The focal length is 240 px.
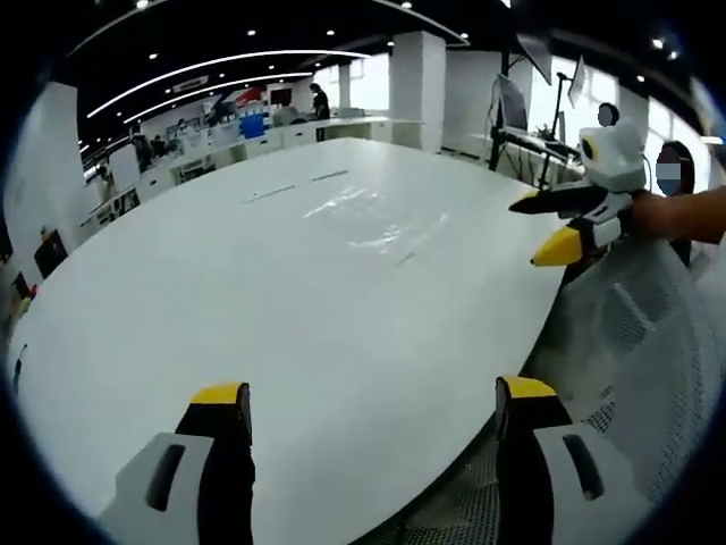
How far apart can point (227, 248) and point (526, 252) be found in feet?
1.588

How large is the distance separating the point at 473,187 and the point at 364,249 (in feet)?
1.313

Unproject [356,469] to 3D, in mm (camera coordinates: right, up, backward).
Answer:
(-9, -136, -125)

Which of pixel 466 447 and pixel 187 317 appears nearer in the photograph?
pixel 466 447

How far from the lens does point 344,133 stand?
3045 mm

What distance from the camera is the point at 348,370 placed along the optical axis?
0.190 metres

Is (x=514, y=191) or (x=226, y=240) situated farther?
(x=514, y=191)

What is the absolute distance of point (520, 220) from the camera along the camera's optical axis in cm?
41.9

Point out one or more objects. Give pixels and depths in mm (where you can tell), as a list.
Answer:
- grey mesh chair (635, 341)
- big white table (170, 318): 222 mm

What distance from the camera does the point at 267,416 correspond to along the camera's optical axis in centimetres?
15.3

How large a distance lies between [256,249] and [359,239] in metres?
0.155

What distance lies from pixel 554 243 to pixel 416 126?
430.8cm

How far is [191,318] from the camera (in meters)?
0.225

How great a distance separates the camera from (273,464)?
122mm

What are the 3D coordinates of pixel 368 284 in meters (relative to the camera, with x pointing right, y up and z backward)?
(-0.002, -0.012, -0.274)

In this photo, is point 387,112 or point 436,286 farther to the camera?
point 387,112

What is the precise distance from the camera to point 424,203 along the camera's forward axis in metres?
0.454

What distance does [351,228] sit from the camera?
37.4cm
